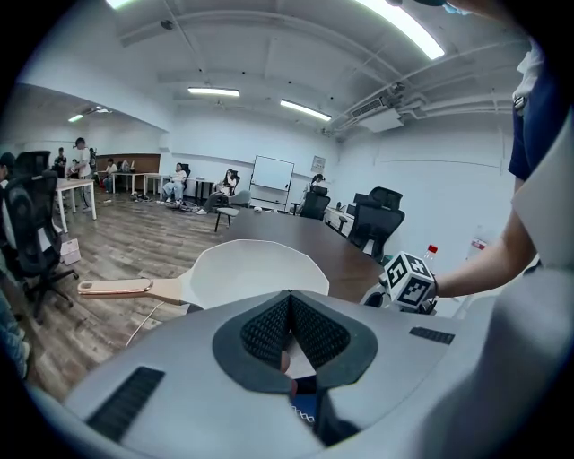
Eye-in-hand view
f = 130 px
Question: Which is farther away in this picture, the spot at (187, 259) or the spot at (407, 188)?
A: the spot at (187, 259)
B: the spot at (407, 188)
Answer: B: the spot at (407, 188)

Question: Work out how far the spot at (304, 214) is from the camera's viewpoint.
A: 4.78 m
B: 1.68 m
C: 8.07 m
D: 2.84 m
Answer: D: 2.84 m

Question: Find the depth of the spot at (283, 113).
A: 1.94 m
B: 1.06 m
C: 3.56 m
Answer: C: 3.56 m

Question: Estimate the camera's range to the spot at (247, 220).
A: 1.66 m
B: 0.51 m
C: 2.99 m
D: 0.92 m
Answer: D: 0.92 m

Question: What's the camera's distance to the spot at (366, 246)?
A: 1.35 m
B: 4.47 m
C: 2.46 m
D: 8.14 m
Answer: A: 1.35 m

Question: What's the distance between the spot at (304, 214) and the spot at (187, 259)?
A: 9.12 m
B: 4.49 m
C: 2.21 m
D: 18.52 m
Answer: C: 2.21 m

Question: how far away is the spot at (378, 249) from the camera in this shot
A: 1.36 m
B: 0.74 m
Answer: A: 1.36 m

